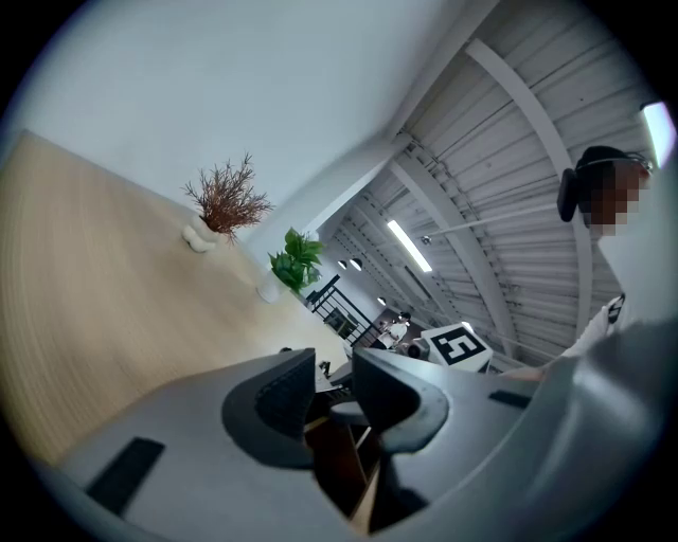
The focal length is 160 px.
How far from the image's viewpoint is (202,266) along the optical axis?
1.180 ft

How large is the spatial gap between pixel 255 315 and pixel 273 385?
16.22 inches

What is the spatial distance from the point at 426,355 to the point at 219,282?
0.491 m

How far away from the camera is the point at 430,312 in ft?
13.570

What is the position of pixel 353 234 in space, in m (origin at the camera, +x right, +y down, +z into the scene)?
(0.419, -0.989, 4.302)

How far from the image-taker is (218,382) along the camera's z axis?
0.053 metres

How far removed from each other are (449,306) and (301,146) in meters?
4.741

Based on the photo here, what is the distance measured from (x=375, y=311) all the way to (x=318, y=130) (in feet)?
14.229

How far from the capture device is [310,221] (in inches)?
55.89

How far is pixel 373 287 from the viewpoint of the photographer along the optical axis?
4.410m

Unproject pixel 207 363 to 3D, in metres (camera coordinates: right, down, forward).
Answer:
(-0.201, 0.143, 0.184)

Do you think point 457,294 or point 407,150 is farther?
point 457,294

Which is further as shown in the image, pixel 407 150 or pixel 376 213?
pixel 376 213

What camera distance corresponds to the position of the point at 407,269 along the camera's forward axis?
4001 millimetres

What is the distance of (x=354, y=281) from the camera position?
4.356 metres

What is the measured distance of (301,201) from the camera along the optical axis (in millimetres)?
1387

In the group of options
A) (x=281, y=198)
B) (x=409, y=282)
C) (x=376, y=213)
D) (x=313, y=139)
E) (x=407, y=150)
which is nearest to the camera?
(x=313, y=139)
